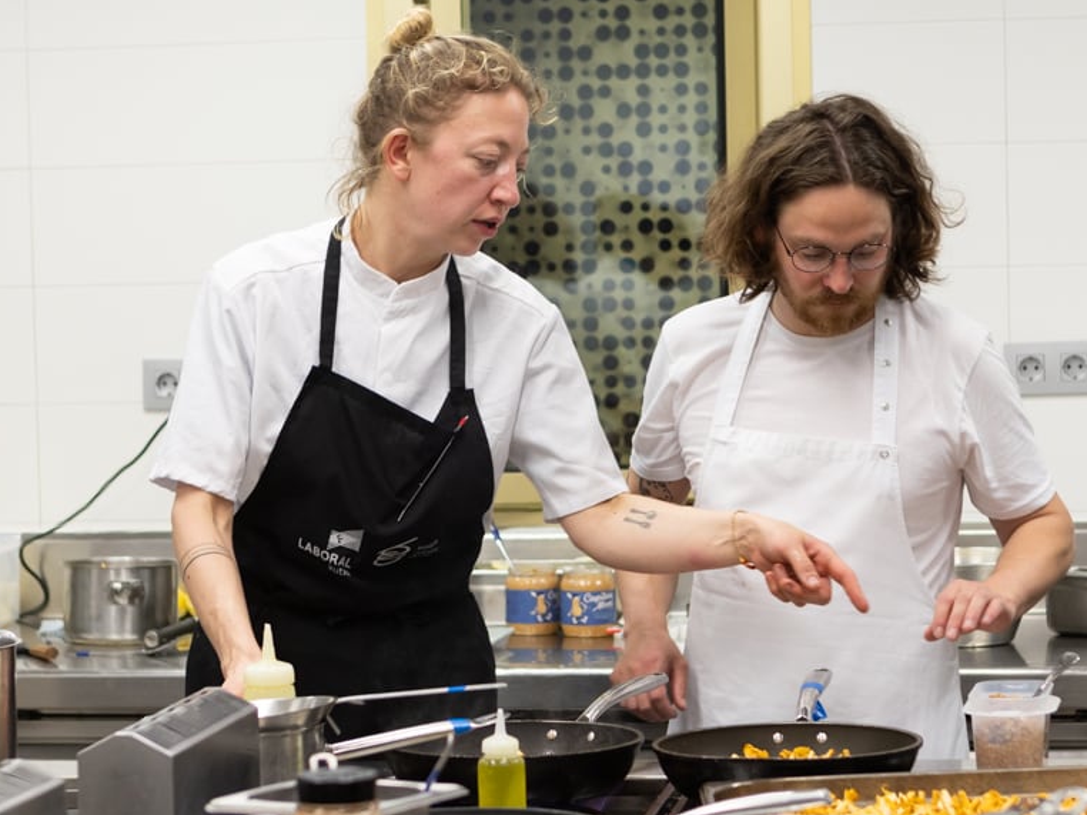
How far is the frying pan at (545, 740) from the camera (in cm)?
195.4
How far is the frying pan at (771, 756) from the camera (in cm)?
206.4
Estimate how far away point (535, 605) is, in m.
3.629
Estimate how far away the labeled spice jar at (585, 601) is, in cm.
359.2
